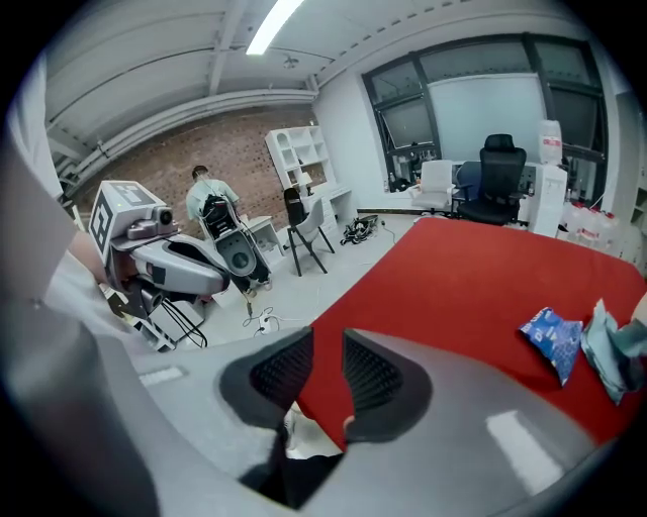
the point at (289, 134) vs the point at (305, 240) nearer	the point at (305, 240)
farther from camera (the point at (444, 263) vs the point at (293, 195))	the point at (293, 195)
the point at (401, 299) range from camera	25 centimetres
